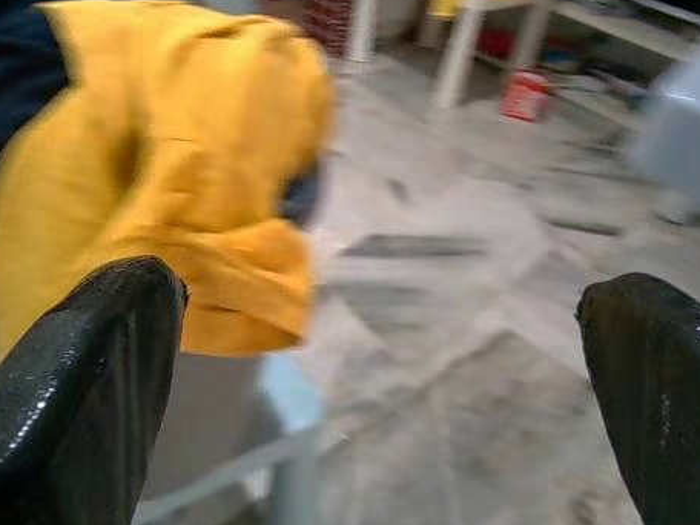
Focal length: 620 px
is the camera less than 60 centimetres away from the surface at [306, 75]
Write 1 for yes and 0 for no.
1
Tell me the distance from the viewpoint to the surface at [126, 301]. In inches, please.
3.1 inches.
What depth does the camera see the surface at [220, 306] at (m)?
0.319 metres.
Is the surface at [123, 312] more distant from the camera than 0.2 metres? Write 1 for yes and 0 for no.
0
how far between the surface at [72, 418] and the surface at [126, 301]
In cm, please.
2.0 centimetres.
